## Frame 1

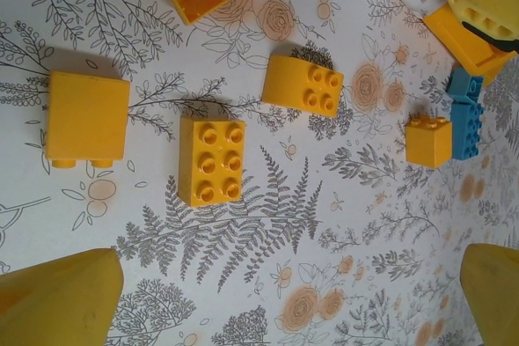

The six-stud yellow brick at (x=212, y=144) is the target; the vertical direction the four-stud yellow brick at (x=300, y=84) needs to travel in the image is down.
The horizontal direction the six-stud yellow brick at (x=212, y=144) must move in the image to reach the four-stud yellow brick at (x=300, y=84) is right.
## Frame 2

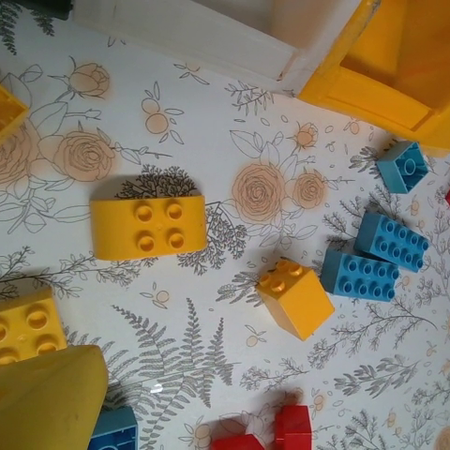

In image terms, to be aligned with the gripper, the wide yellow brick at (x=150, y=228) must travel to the right.
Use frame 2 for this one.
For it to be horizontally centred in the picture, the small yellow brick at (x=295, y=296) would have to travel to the left.
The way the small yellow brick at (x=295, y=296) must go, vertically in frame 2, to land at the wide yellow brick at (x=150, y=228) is up.
